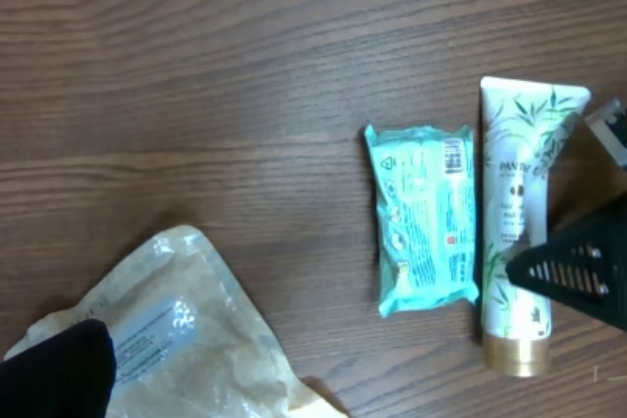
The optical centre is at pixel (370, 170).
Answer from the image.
Hey, could you tell me where the white tube sits relative to the gripper camera? Give me x, y, z in meters, with the axes defined as x forward, y left, z up.

(0.346, -0.096, -0.033)

Using a camera-centered coordinate system with x forward, y left, z up, where is the teal packet, in meters?

(0.350, -0.038, -0.033)

